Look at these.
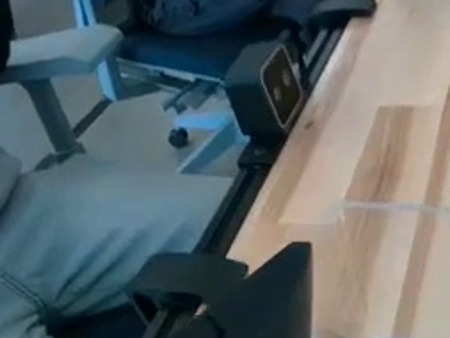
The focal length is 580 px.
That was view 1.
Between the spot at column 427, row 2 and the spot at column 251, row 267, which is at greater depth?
the spot at column 427, row 2

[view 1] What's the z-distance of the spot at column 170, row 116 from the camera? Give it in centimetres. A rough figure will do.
221 centimetres

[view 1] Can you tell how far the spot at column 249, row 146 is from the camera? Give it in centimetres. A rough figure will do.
38 centimetres

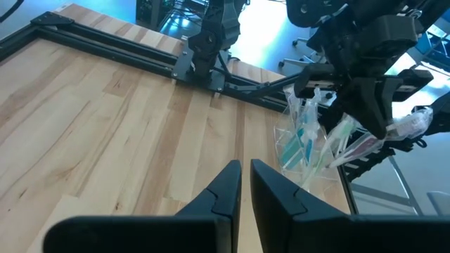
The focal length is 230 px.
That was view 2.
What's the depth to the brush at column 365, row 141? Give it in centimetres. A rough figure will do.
31 centimetres

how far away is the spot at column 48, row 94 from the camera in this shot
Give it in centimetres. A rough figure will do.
41 centimetres

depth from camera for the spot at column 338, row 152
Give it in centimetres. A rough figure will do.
35 centimetres

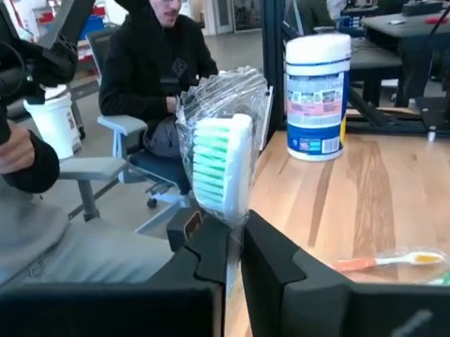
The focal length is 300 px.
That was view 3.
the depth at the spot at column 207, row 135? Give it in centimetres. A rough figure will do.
9 centimetres

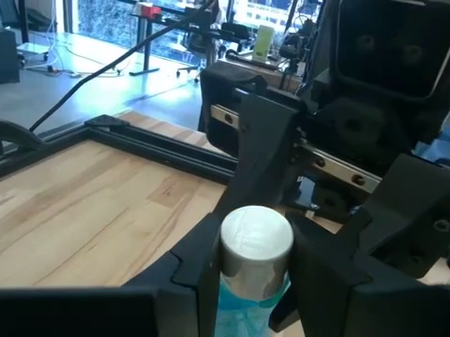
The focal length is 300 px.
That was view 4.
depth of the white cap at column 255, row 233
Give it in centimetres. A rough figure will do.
9 centimetres

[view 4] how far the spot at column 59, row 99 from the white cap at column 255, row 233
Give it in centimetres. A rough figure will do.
348 centimetres

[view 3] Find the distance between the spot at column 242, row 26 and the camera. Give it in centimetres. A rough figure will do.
547 centimetres

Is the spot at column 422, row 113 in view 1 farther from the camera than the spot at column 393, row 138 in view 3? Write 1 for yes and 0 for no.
0

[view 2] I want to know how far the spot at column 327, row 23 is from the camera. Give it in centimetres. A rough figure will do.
36 centimetres

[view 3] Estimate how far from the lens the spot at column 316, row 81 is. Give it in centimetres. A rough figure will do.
52 centimetres

